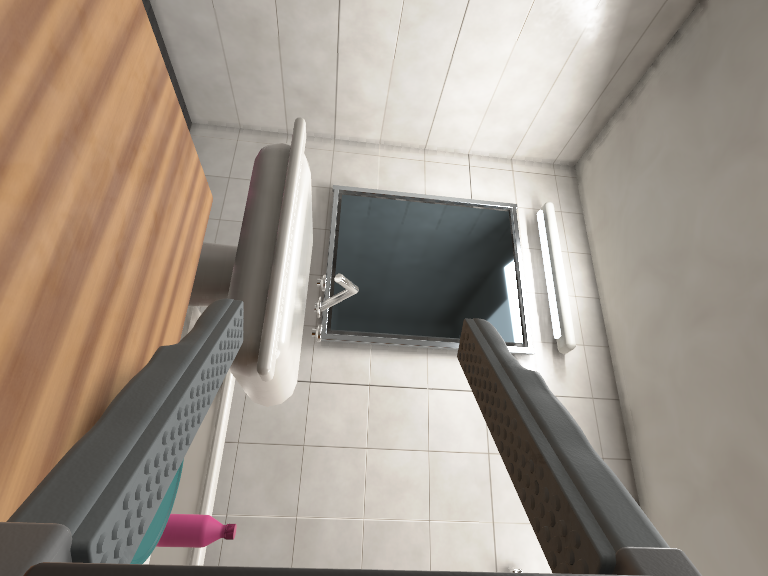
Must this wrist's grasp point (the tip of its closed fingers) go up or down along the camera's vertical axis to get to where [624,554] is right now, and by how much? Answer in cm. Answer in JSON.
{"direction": "down", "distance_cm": 2.9}

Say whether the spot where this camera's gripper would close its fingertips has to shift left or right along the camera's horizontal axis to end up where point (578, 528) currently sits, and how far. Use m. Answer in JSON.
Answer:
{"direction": "right", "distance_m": 0.047}

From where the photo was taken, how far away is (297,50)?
234.7 centimetres

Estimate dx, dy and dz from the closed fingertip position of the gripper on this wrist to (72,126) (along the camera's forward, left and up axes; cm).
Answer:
(15.8, 21.6, 13.3)

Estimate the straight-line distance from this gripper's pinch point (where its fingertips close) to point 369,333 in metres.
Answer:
2.23

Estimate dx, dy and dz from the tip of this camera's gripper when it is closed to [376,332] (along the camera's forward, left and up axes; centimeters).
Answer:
(217.5, 2.8, -21.8)

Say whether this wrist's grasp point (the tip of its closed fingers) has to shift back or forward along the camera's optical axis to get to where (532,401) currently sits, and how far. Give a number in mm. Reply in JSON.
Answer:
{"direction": "back", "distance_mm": 51}

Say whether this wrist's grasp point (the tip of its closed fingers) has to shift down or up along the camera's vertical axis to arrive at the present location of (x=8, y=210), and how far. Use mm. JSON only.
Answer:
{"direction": "up", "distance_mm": 62}

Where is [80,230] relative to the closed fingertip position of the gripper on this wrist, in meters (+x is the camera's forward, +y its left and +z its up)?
(0.178, 0.224, 0.060)

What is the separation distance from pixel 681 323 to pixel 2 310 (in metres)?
2.35

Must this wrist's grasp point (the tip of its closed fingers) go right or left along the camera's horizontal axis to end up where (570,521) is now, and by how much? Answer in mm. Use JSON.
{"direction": "right", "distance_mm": 47}

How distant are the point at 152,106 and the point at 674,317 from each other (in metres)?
2.27

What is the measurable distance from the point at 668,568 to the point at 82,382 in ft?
1.36

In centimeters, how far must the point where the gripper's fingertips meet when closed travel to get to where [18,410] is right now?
26.9

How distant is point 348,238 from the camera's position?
2562 millimetres

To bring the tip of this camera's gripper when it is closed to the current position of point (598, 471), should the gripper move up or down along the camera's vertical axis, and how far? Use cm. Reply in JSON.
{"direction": "down", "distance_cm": 2.3}

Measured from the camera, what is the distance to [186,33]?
89.69 inches

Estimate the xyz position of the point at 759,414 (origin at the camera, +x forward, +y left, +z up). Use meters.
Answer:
(1.616, -1.359, -0.458)

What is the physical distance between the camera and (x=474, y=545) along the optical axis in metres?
2.02

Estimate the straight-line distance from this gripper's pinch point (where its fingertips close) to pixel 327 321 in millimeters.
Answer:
2204
